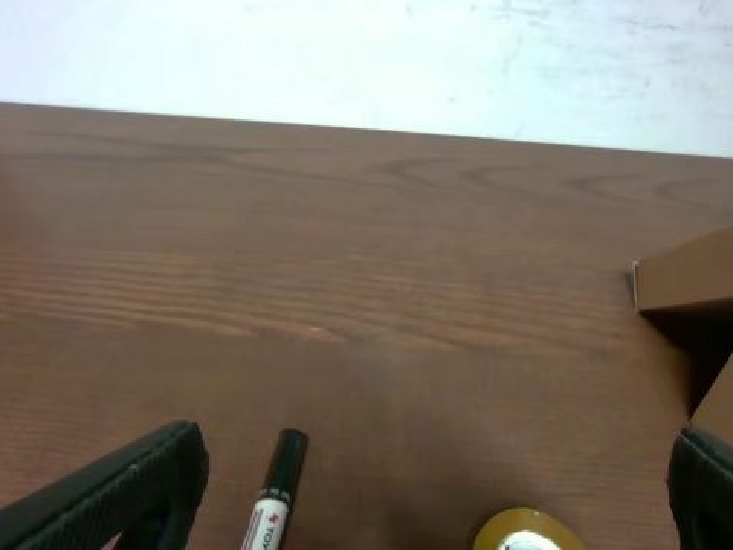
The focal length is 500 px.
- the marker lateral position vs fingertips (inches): left: 2.8
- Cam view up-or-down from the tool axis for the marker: down
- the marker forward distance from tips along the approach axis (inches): 3.6
